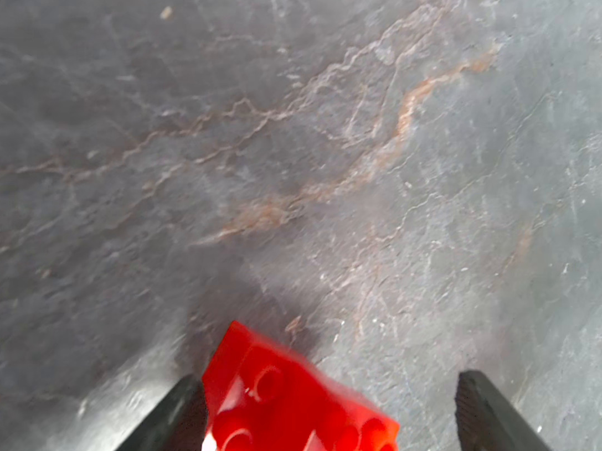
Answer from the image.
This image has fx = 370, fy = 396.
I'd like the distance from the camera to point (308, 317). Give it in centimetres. About 14.4 cm.
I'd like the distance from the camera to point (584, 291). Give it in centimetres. About 25.5 cm.
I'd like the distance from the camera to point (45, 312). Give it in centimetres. About 10.4 cm.
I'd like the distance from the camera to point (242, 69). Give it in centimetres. About 12.2 cm.
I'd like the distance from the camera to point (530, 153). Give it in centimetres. About 21.0 cm.
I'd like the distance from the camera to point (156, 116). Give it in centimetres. About 11.1 cm.
